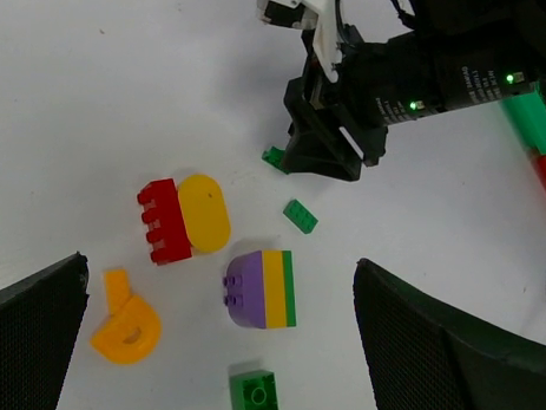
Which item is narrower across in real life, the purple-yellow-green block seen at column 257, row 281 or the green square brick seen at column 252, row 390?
The green square brick
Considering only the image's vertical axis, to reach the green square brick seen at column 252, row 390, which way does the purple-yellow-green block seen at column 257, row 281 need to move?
Down
